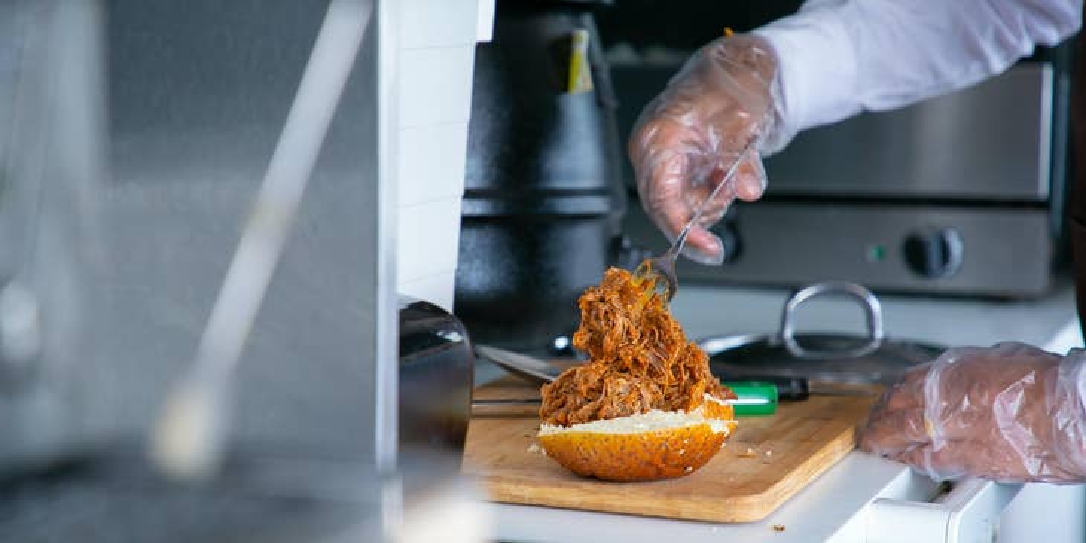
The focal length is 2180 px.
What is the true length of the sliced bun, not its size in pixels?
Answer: 0.1m
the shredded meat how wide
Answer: 0.1m
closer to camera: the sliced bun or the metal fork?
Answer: the sliced bun
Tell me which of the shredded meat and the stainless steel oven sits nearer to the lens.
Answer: the shredded meat
